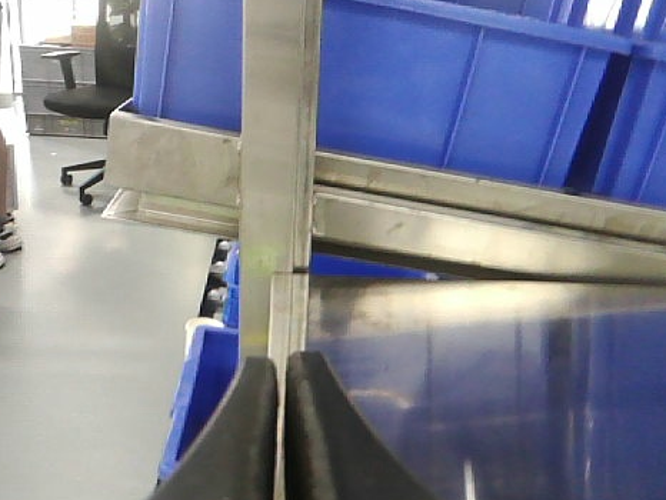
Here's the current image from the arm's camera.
Operator: What's the camera's distance to the point at (179, 176)?
Robot: 0.656 m
Operator: distance from the point at (272, 290) to the point at (503, 36)?
Robot: 0.328 m
Operator: How distant is the point at (5, 223) from the point at (179, 176)?
Robot: 2.428 m
Operator: Tell me how far into the scene the point at (5, 223) sits, measured from the camera.
Robot: 2.779 m
Operator: Report the depth value at the point at (207, 32).
Robot: 0.663 m
Operator: Tell me the distance from the viewpoint to the point at (575, 236).
Robot: 0.678 m
